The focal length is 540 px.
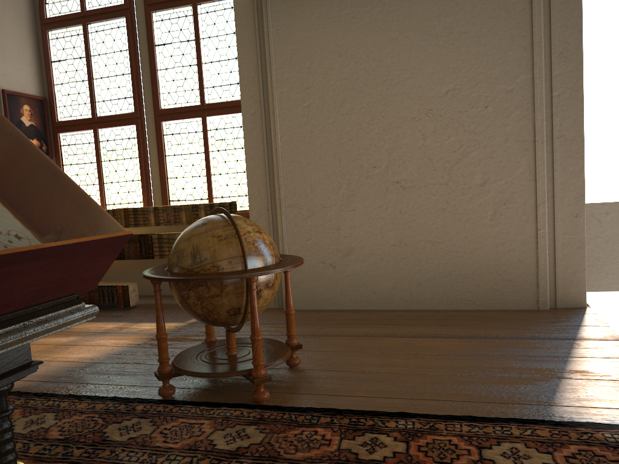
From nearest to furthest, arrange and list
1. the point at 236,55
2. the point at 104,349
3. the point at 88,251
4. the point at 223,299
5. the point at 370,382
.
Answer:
the point at 88,251
the point at 223,299
the point at 370,382
the point at 104,349
the point at 236,55

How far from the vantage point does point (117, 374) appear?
15.7 feet

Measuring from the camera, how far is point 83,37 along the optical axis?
842 centimetres

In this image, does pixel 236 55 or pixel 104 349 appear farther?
pixel 236 55

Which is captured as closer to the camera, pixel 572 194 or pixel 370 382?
pixel 370 382

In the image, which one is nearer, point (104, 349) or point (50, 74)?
point (104, 349)

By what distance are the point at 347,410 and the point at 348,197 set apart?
3.43m

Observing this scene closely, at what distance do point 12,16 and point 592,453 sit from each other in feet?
30.7

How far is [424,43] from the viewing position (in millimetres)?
6170

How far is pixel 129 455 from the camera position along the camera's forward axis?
3199mm

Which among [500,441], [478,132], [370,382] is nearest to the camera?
[500,441]

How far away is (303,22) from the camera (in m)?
6.53

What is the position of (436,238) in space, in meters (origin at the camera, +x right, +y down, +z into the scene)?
(1.51, -0.04, 6.38)

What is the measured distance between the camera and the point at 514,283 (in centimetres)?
619

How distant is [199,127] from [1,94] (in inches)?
117

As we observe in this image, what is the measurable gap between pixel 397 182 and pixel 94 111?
5.12m

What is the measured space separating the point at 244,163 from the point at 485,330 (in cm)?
429

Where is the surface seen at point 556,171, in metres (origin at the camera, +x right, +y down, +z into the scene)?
(2.77, -0.80, 6.00)

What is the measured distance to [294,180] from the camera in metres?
6.79

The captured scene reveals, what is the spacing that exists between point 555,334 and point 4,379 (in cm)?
485

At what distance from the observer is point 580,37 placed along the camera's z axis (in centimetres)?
581

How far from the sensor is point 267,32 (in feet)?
21.9

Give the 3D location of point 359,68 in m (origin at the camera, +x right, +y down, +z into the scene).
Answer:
(0.60, -2.08, 6.41)
